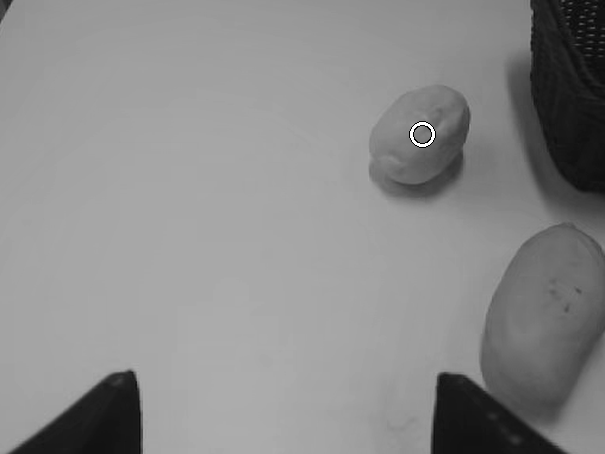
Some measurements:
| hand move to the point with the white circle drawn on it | right: 10 centimeters / up: 1 centimeter / forward: 31 centimeters |
